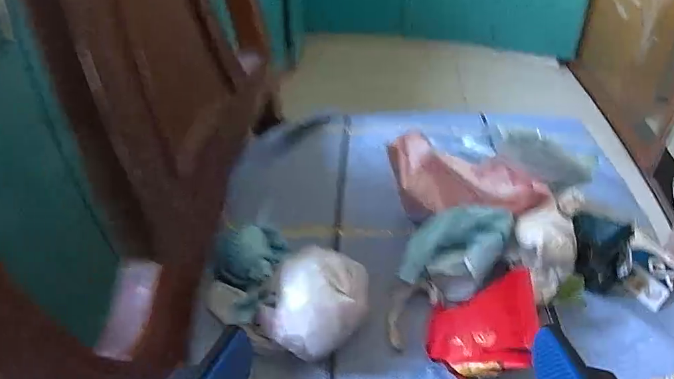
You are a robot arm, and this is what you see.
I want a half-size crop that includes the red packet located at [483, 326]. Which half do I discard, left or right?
left
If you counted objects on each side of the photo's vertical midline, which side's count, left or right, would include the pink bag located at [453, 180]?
right
